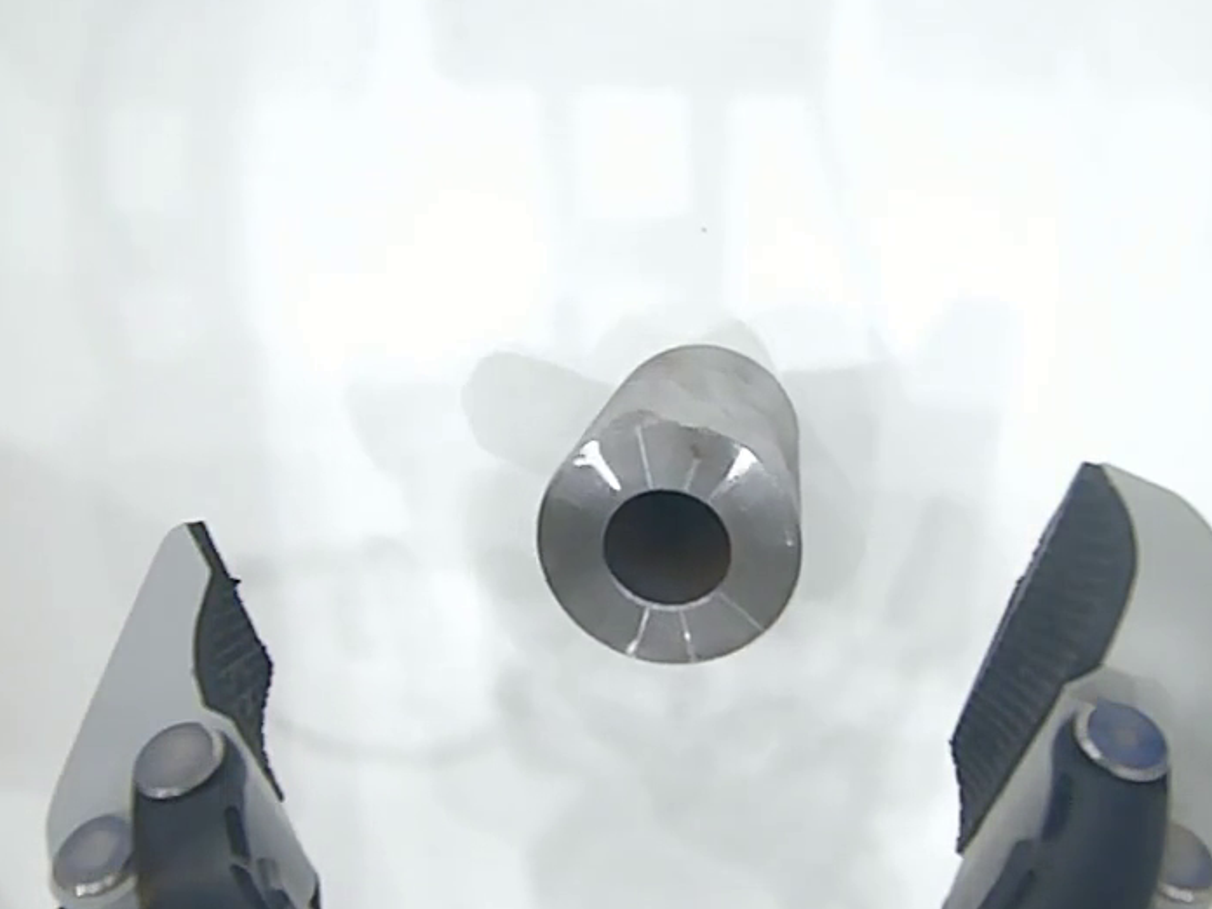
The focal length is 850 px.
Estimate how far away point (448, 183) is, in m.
0.16
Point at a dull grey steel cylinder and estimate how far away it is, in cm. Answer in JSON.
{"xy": [673, 507], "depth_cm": 12.7}
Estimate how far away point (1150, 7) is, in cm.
13.2
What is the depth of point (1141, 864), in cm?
6.6
